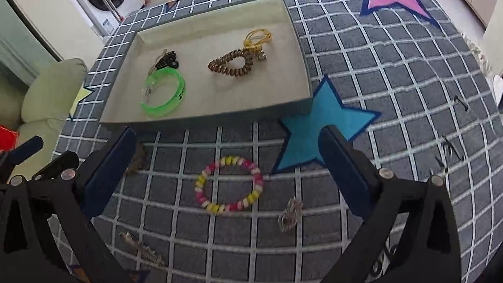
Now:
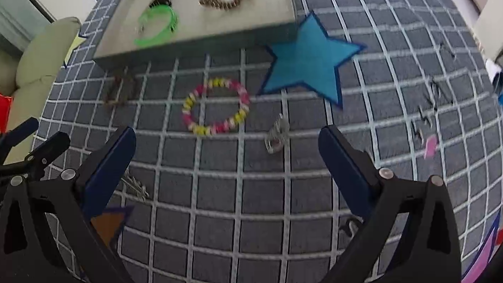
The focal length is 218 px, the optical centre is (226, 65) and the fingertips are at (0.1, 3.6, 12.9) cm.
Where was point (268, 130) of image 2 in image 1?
[281, 210]
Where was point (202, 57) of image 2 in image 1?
[214, 130]
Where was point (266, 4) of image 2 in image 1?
[279, 71]
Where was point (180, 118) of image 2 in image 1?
[193, 195]
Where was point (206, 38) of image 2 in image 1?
[217, 114]
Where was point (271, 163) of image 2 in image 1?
[284, 239]
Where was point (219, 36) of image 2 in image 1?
[230, 112]
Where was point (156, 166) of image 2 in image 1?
[170, 238]
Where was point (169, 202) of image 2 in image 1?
[184, 270]
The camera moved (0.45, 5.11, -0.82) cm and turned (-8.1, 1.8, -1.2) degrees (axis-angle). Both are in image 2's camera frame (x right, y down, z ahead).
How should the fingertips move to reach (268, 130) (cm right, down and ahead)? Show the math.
Match in image 1: (281, 210)
Lens distortion: too large to triangulate
Depth ≈ 19.7 cm
Right of the camera ≈ 4.0 cm
Down from the camera ≈ 6.2 cm
Offset = (right, down, depth) - fingertips = (4.0, 6.2, 19.7) - (0.1, 3.6, 12.9) = (3.9, 2.6, 6.8) cm
Between the fingers? no
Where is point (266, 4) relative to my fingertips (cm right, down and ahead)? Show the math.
Match in image 1: (279, 71)
Lens distortion: small
With the camera's turn undone = (279, 71) rotated by (8.1, -1.8, 1.2) degrees = (272, 41)
Shift in y = 41 - 4 = 37 px
Pixels from centre = 41 - 65 = -24 px
Depth = (focal length · move down - pixels from centre · move ahead) / shift = (218 · 5.11 - (-24) · (-0.82)) / 37 = (1113.98 - 19.68) / 37 = 1094.3 / 37 = 29.6 cm
Right of the camera ≈ 5.7 cm
Down from the camera ≈ -8.7 cm
Offset = (right, down, depth) - fingertips = (5.7, -8.7, 29.6) - (0.1, 3.6, 12.9) = (5.6, -12.3, 16.7) cm
Between the fingers? no
